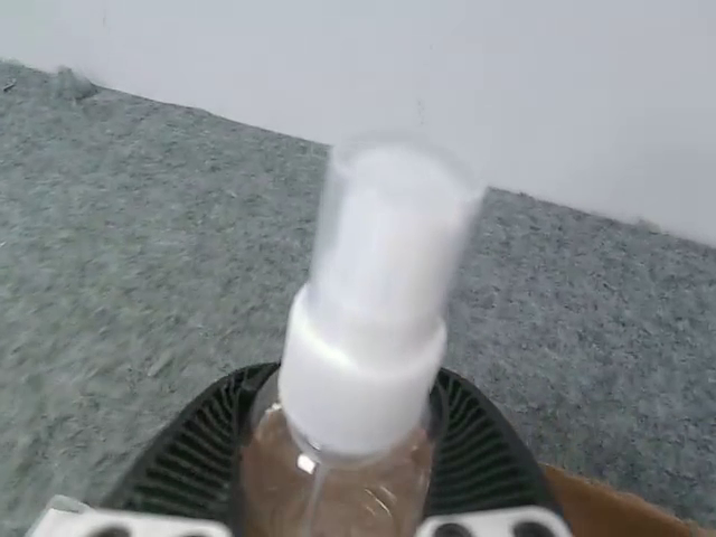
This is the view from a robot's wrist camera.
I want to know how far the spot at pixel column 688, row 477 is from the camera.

about 26.2 cm

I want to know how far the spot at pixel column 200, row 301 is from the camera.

about 30.8 cm

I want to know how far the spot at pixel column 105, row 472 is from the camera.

about 23.5 cm

